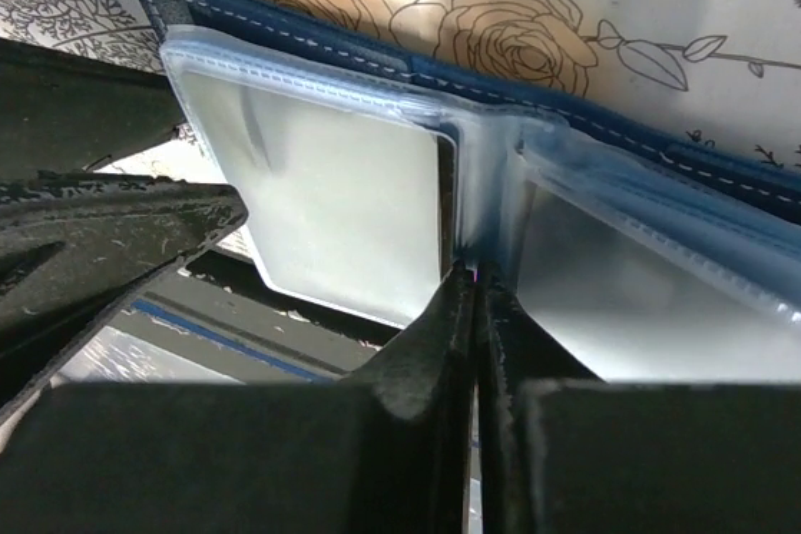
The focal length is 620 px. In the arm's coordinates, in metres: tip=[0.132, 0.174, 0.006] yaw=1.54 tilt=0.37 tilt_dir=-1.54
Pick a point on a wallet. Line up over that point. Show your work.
Wallet: pixel (704, 268)
Spot straight below the gripper: (483, 259)
Offset right in the picture ~ 0.043 m
Offset up in the picture ~ 0.048 m
Picture right, in the arm's axes = (cos(yaw), sin(yaw)) = (cos(1.54), sin(1.54)) = (0.031, 1.000)
Picture up, in the arm's axes = (-sin(yaw), cos(yaw)) = (-1.000, 0.031)
Move = offset right * picture right + offset up * picture up = 0.043 * (0.031, 1.000) + 0.048 * (-1.000, 0.031) = (-0.047, 0.044) m
Goal = tip + move = (0.132, 0.174) + (-0.047, 0.044) = (0.085, 0.218) m
Distance to move = sqrt((-0.047)**2 + 0.044**2) = 0.064 m
Lined up to begin with (within 0.02 m)? 0.064 >= 0.02, so no
